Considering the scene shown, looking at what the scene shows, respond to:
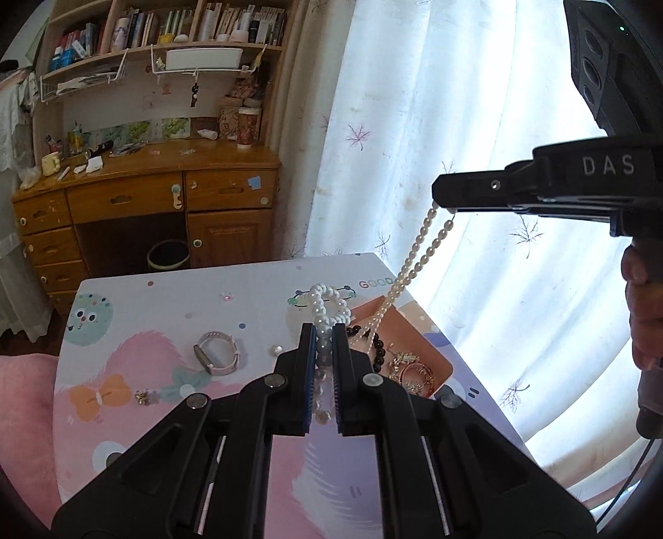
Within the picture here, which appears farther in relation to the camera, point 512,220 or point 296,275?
point 296,275

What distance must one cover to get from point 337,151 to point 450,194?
49.7cm

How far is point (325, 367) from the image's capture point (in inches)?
4.48

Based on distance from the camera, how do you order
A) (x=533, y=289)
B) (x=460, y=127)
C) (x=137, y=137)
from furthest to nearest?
(x=137, y=137)
(x=460, y=127)
(x=533, y=289)

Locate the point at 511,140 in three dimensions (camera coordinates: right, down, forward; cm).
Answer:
(26.3, -16.9, 25.8)

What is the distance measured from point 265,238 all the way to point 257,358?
757mm

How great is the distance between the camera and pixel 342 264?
555 millimetres

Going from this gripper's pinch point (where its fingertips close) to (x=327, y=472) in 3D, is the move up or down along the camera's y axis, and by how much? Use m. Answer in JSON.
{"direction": "down", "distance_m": 0.211}

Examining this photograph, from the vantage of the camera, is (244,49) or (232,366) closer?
(232,366)

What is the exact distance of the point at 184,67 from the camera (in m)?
0.66

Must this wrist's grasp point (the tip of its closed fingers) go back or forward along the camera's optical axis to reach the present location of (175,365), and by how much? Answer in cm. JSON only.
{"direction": "forward", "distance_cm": 15.6}

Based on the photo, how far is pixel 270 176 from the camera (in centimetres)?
88.0

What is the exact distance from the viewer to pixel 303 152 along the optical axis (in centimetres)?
72.3

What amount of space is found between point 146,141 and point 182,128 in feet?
0.69

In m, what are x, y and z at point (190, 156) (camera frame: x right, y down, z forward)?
(-0.494, -0.379, 0.791)

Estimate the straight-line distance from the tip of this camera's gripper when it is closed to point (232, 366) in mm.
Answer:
233

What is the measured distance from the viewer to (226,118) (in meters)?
1.02

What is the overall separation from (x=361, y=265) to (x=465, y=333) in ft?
0.89

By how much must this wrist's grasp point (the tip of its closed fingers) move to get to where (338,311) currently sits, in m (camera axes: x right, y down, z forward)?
(0.008, -0.005, 0.014)

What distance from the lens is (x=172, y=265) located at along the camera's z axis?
102.7cm

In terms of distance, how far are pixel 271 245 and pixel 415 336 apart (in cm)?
81.6

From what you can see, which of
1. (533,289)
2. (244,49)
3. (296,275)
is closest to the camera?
(533,289)

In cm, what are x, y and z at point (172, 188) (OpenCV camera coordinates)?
(-52.5, -24.5, 73.8)

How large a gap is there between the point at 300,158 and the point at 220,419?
78.1cm

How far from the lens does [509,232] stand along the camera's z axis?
304mm

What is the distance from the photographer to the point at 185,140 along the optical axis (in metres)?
0.99

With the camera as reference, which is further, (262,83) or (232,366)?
(262,83)
